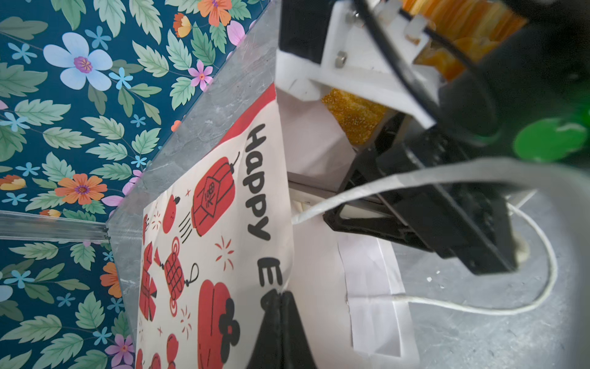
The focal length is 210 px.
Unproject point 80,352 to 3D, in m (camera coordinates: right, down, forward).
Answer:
(-0.379, 0.290, 0.384)

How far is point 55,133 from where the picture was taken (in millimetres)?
398

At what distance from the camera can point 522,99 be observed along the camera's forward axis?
6.8cm

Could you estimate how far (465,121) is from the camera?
0.080m

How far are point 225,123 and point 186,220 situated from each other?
0.920 feet

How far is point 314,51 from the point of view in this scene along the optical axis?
105 mm

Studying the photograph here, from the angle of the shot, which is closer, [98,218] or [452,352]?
[452,352]

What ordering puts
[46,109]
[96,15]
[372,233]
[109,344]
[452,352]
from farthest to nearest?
1. [109,344]
2. [46,109]
3. [96,15]
4. [452,352]
5. [372,233]

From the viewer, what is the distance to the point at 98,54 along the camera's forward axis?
0.372 m

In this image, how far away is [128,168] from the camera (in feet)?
1.704

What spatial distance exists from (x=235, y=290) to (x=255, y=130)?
3.56 inches

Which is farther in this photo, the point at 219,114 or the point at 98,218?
the point at 98,218

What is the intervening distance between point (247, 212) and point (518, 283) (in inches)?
10.19

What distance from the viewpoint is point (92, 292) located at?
467mm

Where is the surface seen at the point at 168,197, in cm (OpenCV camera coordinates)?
(-12.7, 1.0, 22.8)

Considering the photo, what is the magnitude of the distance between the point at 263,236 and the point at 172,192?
16.1cm

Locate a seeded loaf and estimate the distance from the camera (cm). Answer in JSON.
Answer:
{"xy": [351, 117], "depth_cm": 24.2}

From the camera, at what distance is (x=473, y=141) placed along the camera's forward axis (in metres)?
0.078
